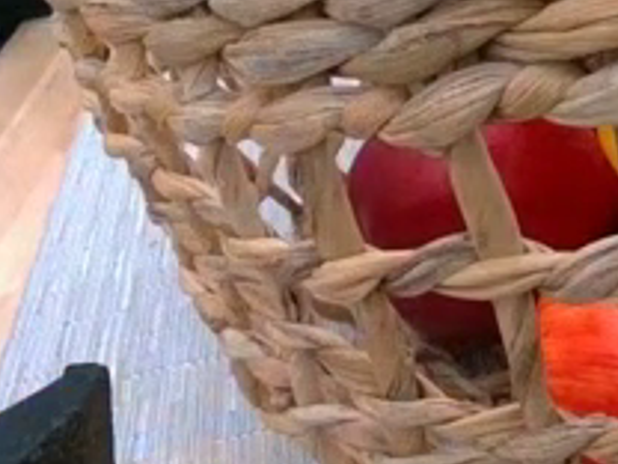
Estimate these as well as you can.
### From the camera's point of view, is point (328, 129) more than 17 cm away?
No

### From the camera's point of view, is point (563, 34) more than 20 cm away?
No

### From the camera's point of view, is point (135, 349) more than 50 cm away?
No

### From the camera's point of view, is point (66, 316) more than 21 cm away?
Yes

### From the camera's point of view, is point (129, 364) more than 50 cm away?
No

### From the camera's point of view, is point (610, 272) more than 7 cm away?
Yes

